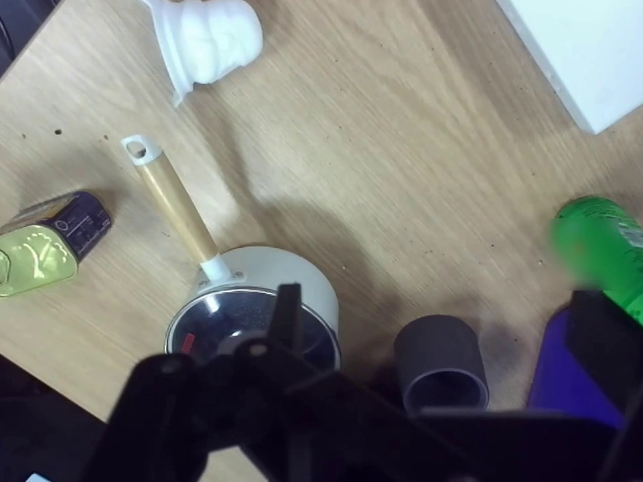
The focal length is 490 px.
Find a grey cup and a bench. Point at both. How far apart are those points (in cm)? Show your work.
Grey cup: pixel (441, 351), depth ≈ 49.3 cm
Bench: pixel (374, 147), depth ≈ 45.1 cm
Gap in the image plane ≈ 20.9 cm
Depth gap = 49.3 − 45.1 = 4.2 cm
Total distance = √(gap in the image plane² + depth gap²) = √(20.9² + 4.2²) = 21.3 cm
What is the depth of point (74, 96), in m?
0.435
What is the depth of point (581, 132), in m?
0.439
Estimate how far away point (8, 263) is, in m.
0.424
